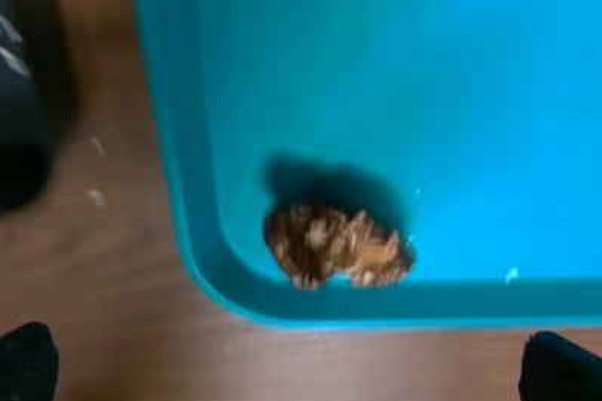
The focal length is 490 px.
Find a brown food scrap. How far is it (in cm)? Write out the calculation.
Position in the image: (325, 242)
Edge pixels: (271, 248), (399, 242)
Apparent size = sqrt((399 - 271)^2 + (248 - 242)^2) = 128 px
Actual size: about 4.9 cm
Depth = focal length * actual size / apparent size = 490 * 4.9 / 128 = 18.8 cm
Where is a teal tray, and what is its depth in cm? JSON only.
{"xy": [487, 63], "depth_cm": 17.4}
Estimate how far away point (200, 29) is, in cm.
16.9
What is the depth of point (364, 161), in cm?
19.4
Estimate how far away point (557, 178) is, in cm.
19.7
